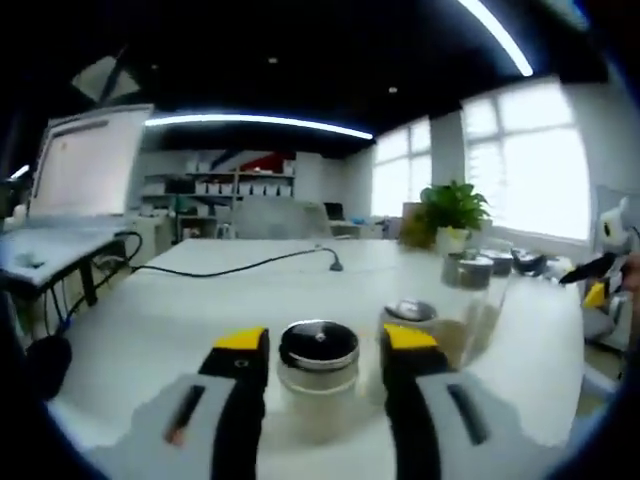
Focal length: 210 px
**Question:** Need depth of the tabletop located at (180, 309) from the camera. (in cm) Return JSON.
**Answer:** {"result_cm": 25.6}

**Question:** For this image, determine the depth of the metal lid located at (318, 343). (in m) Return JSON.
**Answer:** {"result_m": 0.097}

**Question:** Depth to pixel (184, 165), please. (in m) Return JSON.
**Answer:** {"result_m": 4.084}

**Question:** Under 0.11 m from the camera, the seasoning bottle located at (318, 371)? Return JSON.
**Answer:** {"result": true}

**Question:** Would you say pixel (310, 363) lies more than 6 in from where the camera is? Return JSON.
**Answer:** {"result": false}

